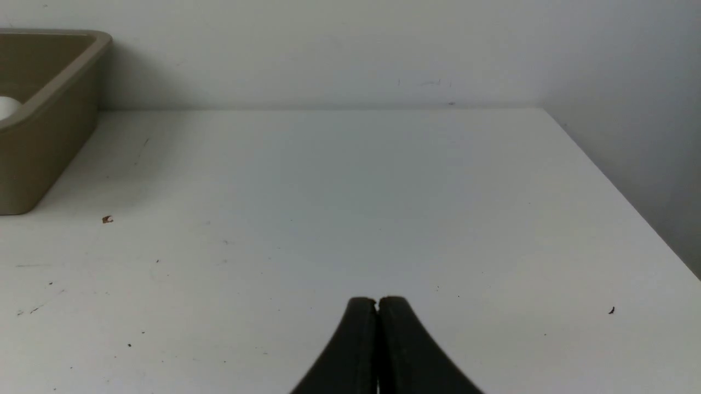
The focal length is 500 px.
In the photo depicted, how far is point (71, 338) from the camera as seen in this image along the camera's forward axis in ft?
1.016

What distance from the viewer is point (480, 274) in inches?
14.50

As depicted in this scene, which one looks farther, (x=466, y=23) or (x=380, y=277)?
(x=466, y=23)

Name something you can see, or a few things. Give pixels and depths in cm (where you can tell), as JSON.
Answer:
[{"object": "bin", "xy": [38, 148], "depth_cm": 39.6}, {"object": "ball", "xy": [7, 108]}, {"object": "tiny brown scrap", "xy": [108, 219], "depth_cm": 40.5}]

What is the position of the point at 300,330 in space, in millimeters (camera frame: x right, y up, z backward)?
(-39, -81, -320)

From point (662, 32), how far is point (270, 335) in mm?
554

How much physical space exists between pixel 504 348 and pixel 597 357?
0.188 ft

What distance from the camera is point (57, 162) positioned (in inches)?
17.34

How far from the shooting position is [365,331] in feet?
0.318

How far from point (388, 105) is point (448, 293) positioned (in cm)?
30.7

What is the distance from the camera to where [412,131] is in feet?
1.791

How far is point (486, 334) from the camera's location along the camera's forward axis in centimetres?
32.3

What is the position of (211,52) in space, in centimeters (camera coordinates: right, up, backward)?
(-16.2, 16.7, -54.2)

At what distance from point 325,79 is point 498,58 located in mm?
200

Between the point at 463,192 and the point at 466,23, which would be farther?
the point at 466,23

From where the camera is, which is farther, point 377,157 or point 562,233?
point 377,157

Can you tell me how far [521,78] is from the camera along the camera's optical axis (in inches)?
23.25

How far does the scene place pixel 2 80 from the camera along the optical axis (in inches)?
20.24
